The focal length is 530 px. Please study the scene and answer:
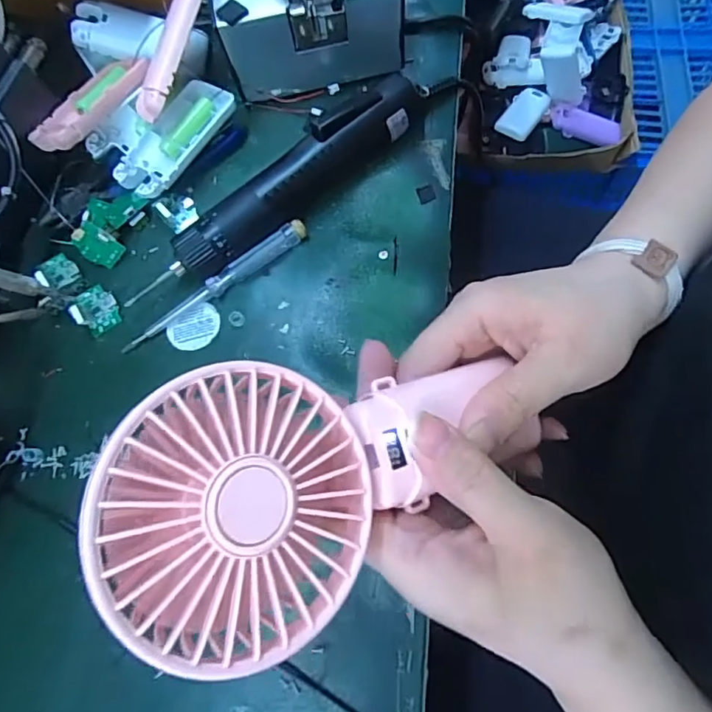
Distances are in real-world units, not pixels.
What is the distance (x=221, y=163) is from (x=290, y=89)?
76 mm

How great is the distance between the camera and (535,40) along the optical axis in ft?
2.388

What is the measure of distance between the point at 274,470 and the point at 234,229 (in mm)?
207

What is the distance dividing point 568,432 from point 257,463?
0.520 ft

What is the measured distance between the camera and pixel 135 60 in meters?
0.371

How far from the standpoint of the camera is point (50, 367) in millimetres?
355

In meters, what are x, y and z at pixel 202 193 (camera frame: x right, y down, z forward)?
(-0.111, -0.118, 0.377)

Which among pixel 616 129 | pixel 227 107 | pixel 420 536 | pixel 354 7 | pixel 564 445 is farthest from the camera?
pixel 616 129

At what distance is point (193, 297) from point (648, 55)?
2.584 ft

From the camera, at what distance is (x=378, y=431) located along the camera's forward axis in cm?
21.1

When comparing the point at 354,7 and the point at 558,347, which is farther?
the point at 354,7

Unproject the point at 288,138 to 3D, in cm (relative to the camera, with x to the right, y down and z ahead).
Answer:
(-5.2, -16.7, 39.1)

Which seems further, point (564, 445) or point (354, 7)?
point (354, 7)

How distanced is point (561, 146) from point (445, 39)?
327mm

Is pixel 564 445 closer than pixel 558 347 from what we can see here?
No

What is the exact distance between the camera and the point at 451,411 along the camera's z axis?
22.0 centimetres

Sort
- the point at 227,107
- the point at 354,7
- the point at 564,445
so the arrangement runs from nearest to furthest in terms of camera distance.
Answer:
the point at 564,445 → the point at 354,7 → the point at 227,107

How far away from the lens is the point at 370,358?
240mm

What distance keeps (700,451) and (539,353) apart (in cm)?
7.6

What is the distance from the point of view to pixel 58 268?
0.364 meters

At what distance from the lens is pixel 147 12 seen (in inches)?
15.05

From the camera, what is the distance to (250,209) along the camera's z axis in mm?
339

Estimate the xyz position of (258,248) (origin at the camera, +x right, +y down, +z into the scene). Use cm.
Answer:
(-6.5, -7.3, 35.2)
